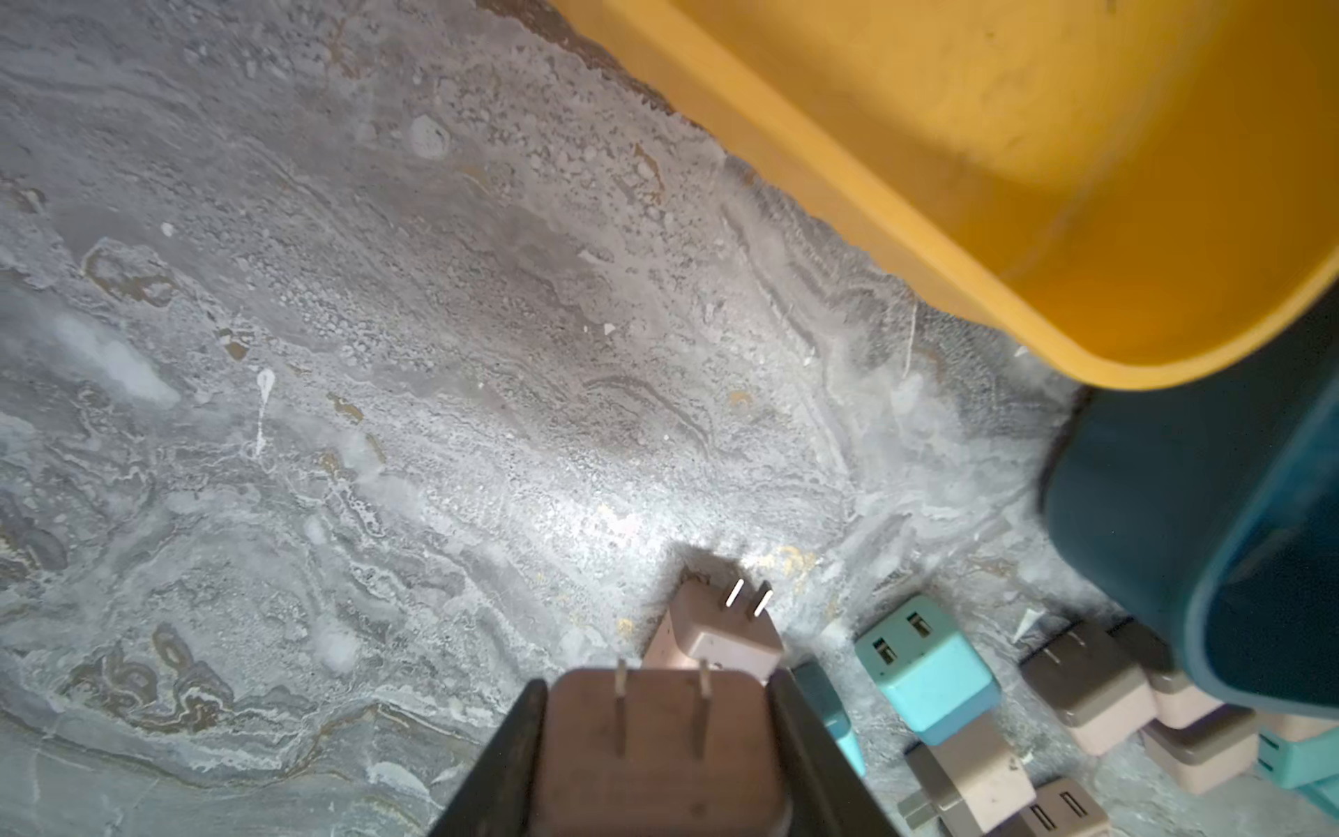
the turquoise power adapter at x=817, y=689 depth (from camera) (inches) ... 8
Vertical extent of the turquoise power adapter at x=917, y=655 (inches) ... 1
